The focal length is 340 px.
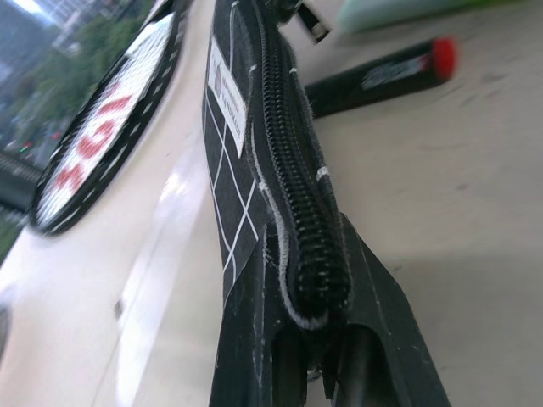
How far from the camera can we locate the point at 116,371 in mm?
193

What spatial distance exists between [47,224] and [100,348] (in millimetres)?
219

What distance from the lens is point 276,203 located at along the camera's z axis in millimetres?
72

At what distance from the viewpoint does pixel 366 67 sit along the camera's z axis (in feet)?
0.548

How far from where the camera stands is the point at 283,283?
0.208 ft

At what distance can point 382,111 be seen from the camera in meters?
0.158

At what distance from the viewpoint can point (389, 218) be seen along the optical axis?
0.419 ft

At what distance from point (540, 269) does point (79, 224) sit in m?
0.390

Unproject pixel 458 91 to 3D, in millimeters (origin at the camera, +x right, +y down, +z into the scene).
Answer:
(78, -47, 137)

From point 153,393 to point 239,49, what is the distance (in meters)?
0.160

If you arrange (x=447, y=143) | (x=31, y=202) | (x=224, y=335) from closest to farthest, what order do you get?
(x=224, y=335) < (x=447, y=143) < (x=31, y=202)

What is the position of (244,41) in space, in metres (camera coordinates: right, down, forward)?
(-0.009, -0.058, 0.118)

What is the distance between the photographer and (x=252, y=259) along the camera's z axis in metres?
0.074

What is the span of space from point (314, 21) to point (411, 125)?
7.6 cm

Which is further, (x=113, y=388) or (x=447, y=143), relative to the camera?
(x=113, y=388)

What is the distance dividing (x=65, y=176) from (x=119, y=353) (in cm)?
29.4

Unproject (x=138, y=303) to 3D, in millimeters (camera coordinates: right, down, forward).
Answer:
(-83, 63, 212)

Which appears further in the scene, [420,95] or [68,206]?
[68,206]

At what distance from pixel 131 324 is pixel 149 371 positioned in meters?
0.043

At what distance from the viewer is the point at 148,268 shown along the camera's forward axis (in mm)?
226

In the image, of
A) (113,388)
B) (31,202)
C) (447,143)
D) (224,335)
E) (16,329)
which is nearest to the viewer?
(224,335)

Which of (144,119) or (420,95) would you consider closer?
(420,95)

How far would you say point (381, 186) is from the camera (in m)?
0.136
